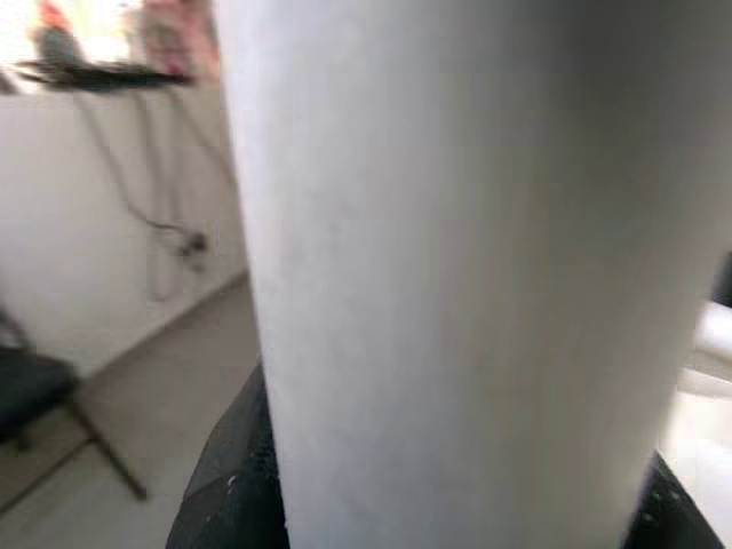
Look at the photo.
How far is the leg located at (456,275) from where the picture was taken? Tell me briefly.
51 millimetres or so.
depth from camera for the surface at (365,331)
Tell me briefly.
About 54 millimetres.
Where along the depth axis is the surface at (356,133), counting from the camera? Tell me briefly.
I'd estimate 50 millimetres.
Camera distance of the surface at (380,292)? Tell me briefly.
Roughly 53 millimetres.
